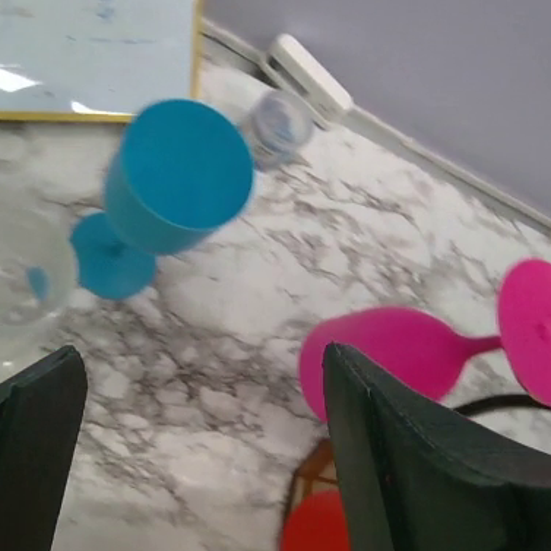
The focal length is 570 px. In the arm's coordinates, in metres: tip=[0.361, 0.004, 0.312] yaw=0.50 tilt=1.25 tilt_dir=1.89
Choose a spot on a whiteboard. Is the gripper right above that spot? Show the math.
Whiteboard: at (25, 22)
Where the gripper would land: (17, 436)
Error right in the image ≈ -0.037 m
Error up in the image ≈ 0.287 m
Image right, in the arm's axes = (cos(yaw), sin(yaw)) = (cos(0.50), sin(0.50)) = (0.878, 0.479)
Image up, in the arm's axes = (-sin(yaw), cos(yaw)) = (-0.479, 0.878)
Move = error right * image right + error up * image up = -0.037 * (0.878, 0.479) + 0.287 * (-0.479, 0.878) = (-0.170, 0.234) m
Target = tip + move = (0.361, 0.004) + (-0.170, 0.234) = (0.191, 0.238) m
Length of the move = sqrt((-0.170)^2 + 0.234^2) = 0.289 m
Lined up (within 0.02 m)? 0.289 >= 0.02, so no
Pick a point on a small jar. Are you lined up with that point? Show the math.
Small jar: at (278, 124)
Where the gripper would land: (17, 436)
Error right in the image ≈ 0.191 m
Error up in the image ≈ 0.281 m
Image right, in the arm's axes = (cos(yaw), sin(yaw)) = (cos(0.50), sin(0.50)) = (0.878, 0.479)
Image up, in the arm's axes = (-sin(yaw), cos(yaw)) = (-0.479, 0.878)
Move = error right * image right + error up * image up = 0.191 * (0.878, 0.479) + 0.281 * (-0.479, 0.878) = (0.033, 0.338) m
Target = tip + move = (0.361, 0.004) + (0.033, 0.338) = (0.394, 0.342) m
Length of the move = sqrt(0.033^2 + 0.338^2) = 0.340 m
Lined up (within 0.02 m)? 0.340 >= 0.02, so no
